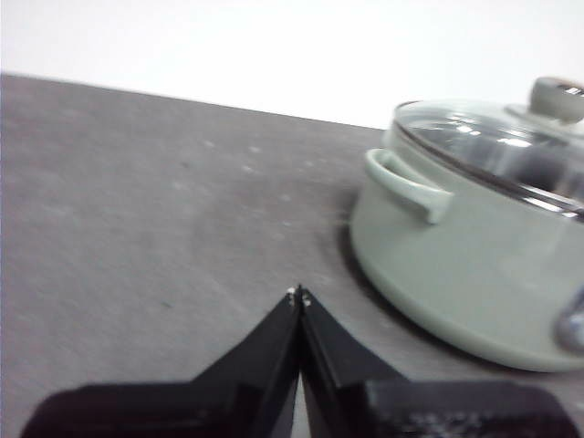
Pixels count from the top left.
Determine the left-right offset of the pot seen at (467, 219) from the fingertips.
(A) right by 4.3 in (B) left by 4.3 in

A

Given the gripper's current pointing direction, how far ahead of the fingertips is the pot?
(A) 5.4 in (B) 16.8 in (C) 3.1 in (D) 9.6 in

A

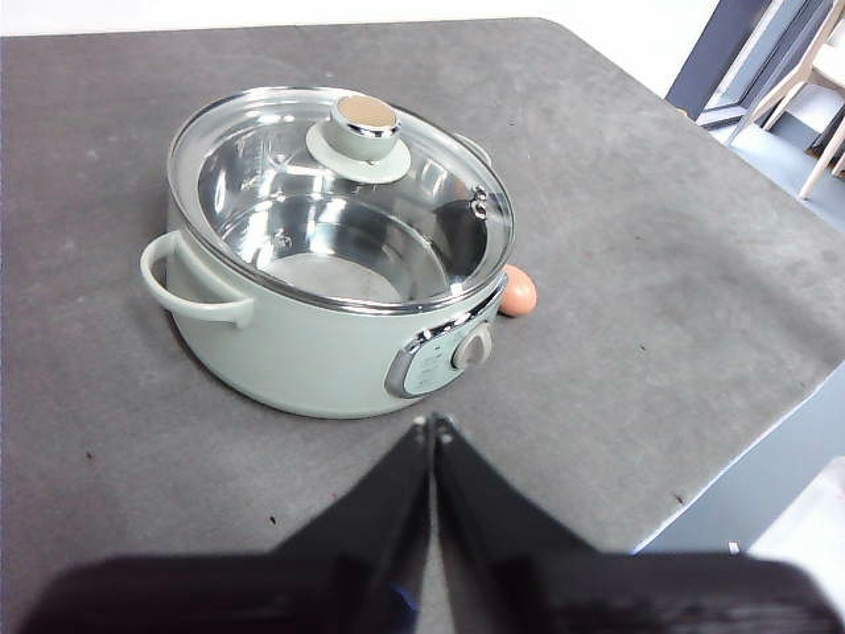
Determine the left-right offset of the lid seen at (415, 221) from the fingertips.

Left by 0.6 in

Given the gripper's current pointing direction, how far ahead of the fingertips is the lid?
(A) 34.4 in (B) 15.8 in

B

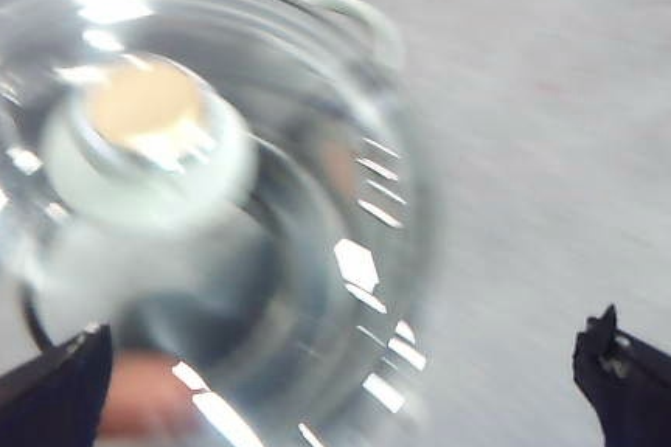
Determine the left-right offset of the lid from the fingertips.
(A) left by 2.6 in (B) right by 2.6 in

A

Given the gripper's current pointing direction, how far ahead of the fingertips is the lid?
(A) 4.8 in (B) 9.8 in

A

